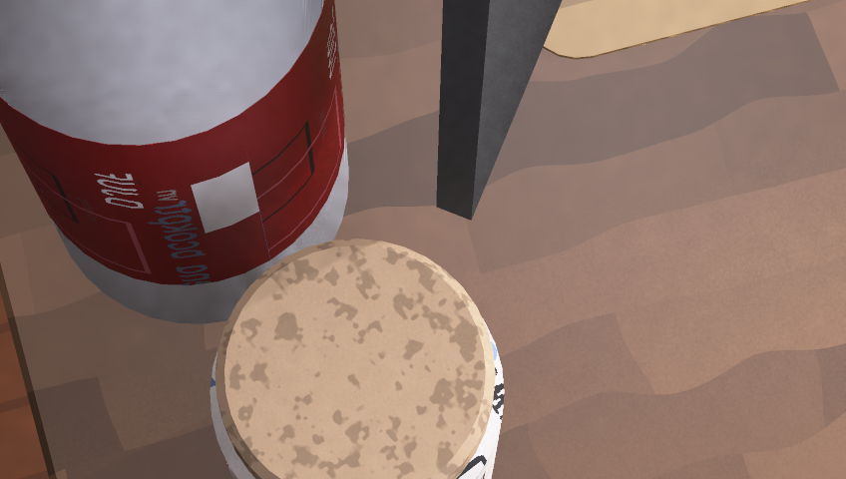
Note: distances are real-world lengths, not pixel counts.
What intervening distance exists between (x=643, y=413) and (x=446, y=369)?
131 millimetres

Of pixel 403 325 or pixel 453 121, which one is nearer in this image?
pixel 453 121

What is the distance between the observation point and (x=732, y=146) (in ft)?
2.079

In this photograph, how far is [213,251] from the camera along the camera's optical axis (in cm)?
55.8

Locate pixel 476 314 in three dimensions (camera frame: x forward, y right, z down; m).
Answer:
(0.499, 0.011, 0.015)

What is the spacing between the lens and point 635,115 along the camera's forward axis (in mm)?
636

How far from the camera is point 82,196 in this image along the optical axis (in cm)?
52.1

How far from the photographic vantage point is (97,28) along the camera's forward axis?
0.430m

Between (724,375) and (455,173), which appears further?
(724,375)

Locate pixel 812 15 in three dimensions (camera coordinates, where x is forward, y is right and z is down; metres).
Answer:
(0.643, 0.101, -0.058)

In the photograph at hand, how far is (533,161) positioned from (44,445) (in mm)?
142

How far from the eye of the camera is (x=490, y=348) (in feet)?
1.634

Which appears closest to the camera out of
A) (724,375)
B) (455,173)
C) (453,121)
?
(453,121)

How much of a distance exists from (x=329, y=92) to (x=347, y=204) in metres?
0.101

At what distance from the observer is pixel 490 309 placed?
2.041 ft

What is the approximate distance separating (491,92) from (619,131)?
178 mm

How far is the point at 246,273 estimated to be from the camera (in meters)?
0.585

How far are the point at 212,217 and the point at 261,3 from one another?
99 mm

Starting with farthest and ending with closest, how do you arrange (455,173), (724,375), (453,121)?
(724,375)
(455,173)
(453,121)

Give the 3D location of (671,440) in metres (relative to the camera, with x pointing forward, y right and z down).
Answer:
(0.614, 0.062, 0.050)

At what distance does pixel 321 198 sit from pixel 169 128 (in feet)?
0.376

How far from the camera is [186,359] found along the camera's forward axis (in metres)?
0.619
